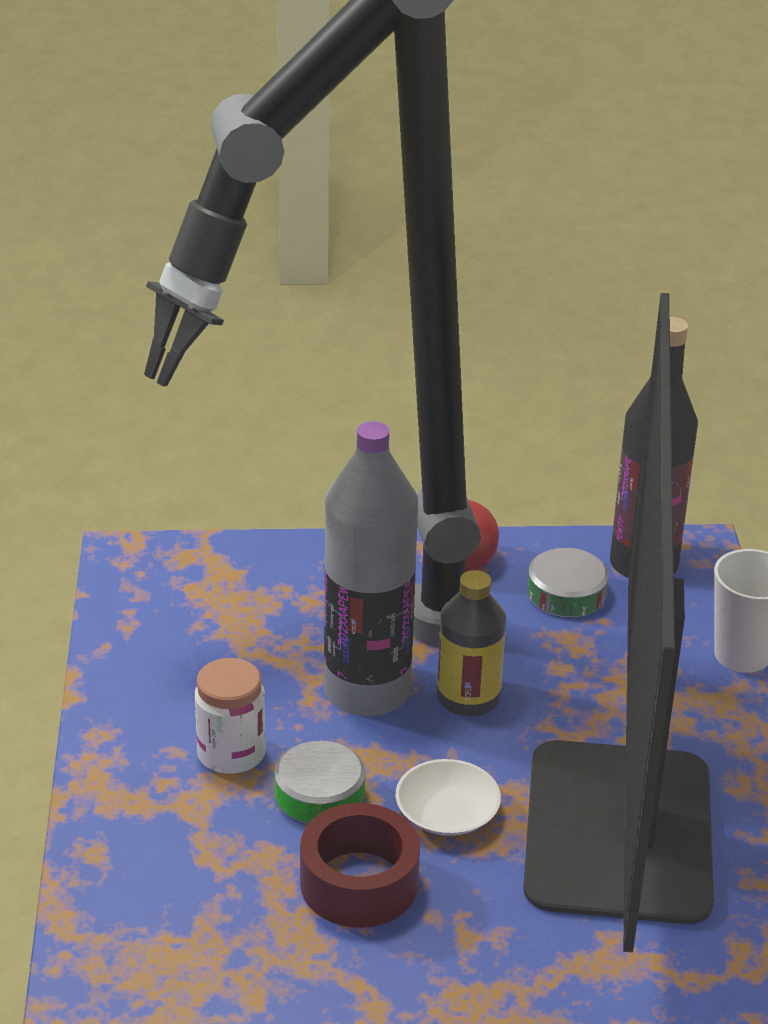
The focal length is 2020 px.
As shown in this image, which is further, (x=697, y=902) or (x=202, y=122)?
(x=202, y=122)

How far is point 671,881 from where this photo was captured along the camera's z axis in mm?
1815

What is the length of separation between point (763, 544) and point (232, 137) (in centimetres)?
225.3

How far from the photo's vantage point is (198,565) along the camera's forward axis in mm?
2195

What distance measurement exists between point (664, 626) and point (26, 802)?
1.98 metres

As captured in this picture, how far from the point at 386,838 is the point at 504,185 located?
3.39 meters

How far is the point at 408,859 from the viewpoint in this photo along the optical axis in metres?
1.78

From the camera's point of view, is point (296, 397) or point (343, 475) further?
point (296, 397)

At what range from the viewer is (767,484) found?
13.081 ft

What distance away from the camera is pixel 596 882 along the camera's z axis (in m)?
1.81

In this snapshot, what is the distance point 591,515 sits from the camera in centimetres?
388.9

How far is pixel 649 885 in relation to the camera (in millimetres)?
1810

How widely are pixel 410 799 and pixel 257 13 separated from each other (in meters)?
4.36

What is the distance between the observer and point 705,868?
6.001ft

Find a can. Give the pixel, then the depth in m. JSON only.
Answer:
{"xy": [318, 779], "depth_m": 1.876}

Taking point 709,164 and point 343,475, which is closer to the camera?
point 343,475

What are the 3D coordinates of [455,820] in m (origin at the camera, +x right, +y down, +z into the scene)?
(0.067, 0.288, 1.880)

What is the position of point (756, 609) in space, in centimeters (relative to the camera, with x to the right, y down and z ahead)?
(37.1, 9.7, 200.6)

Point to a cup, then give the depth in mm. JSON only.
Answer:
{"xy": [742, 610], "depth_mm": 2012}
